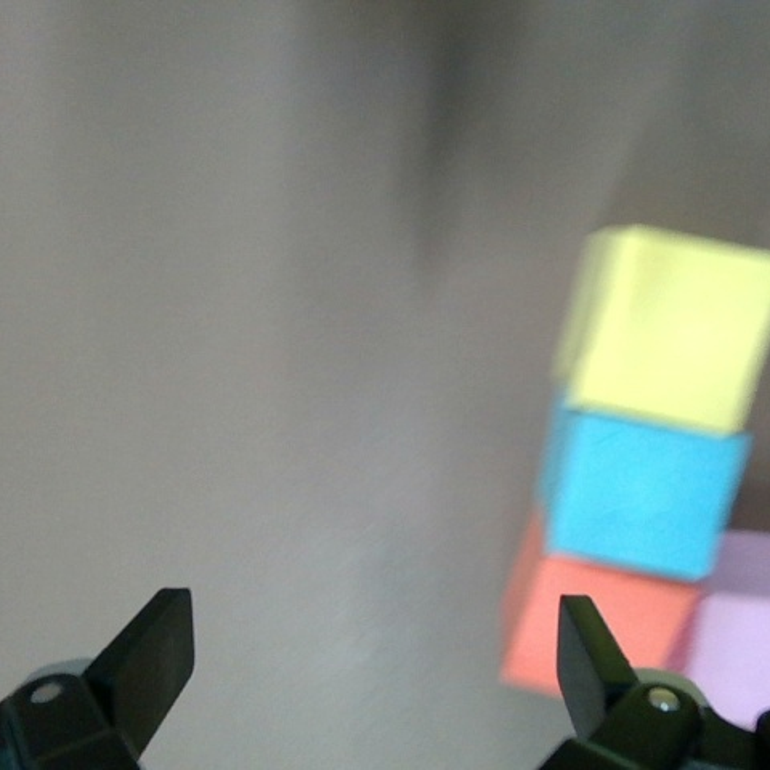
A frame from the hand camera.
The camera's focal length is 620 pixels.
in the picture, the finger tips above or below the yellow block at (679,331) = below
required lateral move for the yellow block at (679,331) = right
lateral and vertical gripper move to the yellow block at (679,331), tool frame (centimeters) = right 10.0, then up 7.8
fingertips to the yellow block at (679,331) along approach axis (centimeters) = 5.5
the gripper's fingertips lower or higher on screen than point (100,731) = higher
